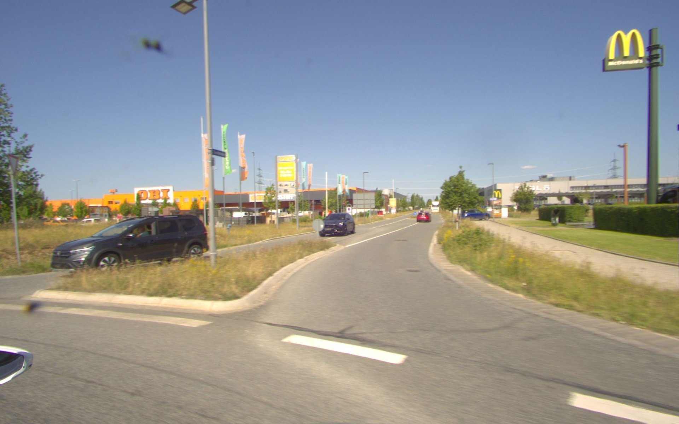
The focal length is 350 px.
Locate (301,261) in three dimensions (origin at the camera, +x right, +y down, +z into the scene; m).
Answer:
(-1.25, 1.35, 11.31)

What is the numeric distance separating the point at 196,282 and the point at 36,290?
12.5ft

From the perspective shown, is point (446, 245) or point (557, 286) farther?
point (446, 245)

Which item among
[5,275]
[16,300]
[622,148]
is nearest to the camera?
[16,300]

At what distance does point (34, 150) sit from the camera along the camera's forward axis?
2428cm

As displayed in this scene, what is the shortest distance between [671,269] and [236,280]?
10.7 m

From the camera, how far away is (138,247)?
10.4 metres

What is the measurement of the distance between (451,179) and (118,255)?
25805 mm

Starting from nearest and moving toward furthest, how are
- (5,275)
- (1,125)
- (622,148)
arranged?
1. (5,275)
2. (1,125)
3. (622,148)

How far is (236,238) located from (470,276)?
19094 mm

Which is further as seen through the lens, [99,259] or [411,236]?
[411,236]

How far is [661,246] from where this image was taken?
12.8 m

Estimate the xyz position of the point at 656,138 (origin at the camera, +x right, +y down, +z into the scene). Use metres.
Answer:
(34.72, -8.42, 38.10)

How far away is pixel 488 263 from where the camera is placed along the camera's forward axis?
33.8 feet

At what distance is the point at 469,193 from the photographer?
1117 inches

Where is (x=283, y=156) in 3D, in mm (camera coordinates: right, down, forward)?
(-5683, -6016, 34934)

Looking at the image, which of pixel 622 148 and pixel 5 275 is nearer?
pixel 5 275

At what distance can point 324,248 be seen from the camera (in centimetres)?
1452

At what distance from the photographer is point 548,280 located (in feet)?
22.4

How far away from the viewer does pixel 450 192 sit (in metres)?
28.8

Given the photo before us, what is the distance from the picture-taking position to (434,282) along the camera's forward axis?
8193 mm

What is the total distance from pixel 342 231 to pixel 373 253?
957 centimetres

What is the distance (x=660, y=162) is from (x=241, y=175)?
1786 inches
